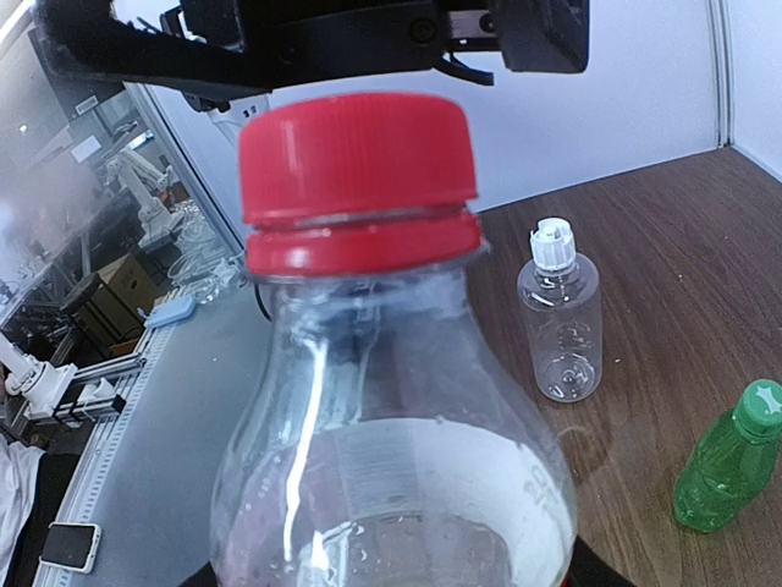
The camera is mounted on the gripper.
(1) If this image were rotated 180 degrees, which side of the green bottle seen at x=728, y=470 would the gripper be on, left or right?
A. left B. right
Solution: B
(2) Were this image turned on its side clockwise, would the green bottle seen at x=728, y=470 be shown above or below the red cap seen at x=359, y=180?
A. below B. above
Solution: A
